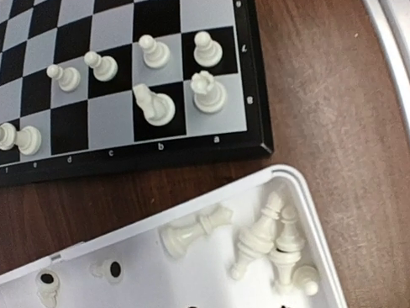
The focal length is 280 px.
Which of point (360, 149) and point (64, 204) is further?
point (64, 204)

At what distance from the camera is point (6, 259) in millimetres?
194

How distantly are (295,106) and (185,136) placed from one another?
0.221ft

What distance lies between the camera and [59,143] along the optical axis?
17.0cm

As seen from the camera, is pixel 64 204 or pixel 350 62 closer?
pixel 350 62

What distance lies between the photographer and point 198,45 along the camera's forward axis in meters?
0.14

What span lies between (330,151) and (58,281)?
0.20 meters

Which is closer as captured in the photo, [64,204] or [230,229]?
[230,229]

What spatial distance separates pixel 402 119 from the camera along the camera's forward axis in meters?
0.15

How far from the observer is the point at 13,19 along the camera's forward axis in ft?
0.63

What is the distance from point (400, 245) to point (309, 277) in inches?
2.67

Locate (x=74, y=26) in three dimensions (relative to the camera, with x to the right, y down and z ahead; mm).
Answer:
(-95, -91, 176)

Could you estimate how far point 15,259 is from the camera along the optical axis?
0.628 feet

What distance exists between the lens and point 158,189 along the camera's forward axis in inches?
6.79

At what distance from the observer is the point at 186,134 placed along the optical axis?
155 millimetres

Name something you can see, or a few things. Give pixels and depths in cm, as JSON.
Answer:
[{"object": "white tray", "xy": [128, 300], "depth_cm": 16.7}]

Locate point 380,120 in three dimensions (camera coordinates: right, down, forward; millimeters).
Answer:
(107, -22, 151)

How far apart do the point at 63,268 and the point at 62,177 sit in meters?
0.07
